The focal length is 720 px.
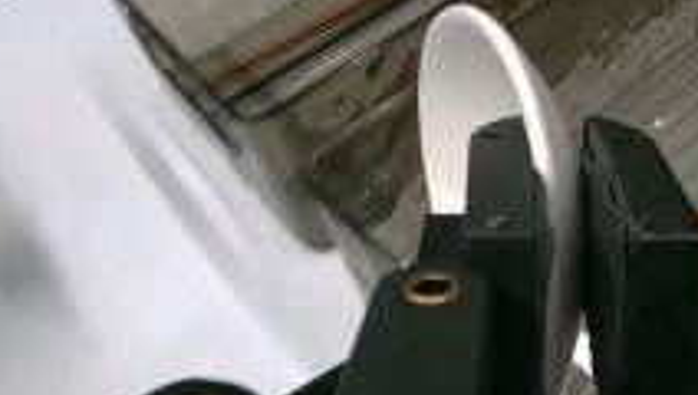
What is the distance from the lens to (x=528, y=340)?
0.07 meters

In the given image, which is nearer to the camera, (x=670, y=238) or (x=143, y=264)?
(x=670, y=238)

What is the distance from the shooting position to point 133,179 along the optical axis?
0.34 metres

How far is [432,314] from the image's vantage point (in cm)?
6.7

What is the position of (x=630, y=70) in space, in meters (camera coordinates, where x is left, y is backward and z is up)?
(-0.121, -0.289, 0.054)

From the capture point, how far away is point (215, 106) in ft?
0.80

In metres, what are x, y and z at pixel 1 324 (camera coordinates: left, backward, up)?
(0.129, -0.305, -0.047)

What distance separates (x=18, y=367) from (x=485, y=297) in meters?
0.26

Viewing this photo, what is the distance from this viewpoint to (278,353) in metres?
0.26

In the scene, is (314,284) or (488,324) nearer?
(488,324)

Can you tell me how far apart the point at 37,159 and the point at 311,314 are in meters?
0.17

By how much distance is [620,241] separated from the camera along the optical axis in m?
0.07

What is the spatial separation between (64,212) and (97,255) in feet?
0.11

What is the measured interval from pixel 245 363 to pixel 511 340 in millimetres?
201

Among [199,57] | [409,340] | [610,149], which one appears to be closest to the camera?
[409,340]

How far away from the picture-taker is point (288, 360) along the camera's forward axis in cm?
26.1

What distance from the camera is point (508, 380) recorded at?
3.01 inches

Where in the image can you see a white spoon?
(495, 113)
